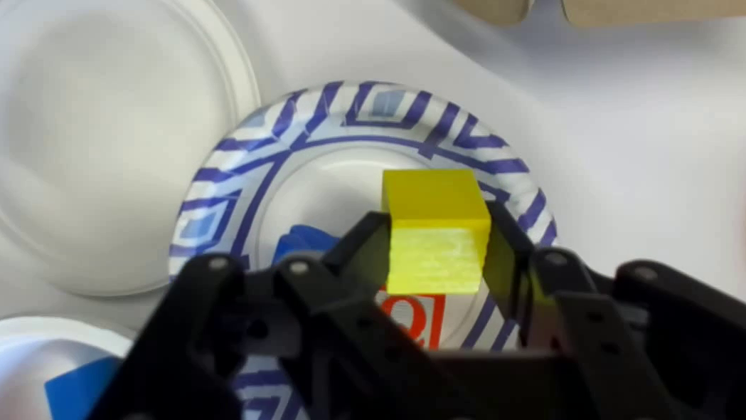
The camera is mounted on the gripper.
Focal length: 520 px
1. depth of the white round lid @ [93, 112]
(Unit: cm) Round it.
24 cm
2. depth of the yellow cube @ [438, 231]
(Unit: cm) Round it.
15 cm
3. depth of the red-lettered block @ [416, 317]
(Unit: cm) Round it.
10 cm
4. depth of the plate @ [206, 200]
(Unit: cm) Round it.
20 cm
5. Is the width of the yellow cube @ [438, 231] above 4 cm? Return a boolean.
False
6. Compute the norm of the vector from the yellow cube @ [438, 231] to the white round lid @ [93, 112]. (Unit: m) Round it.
0.17 m
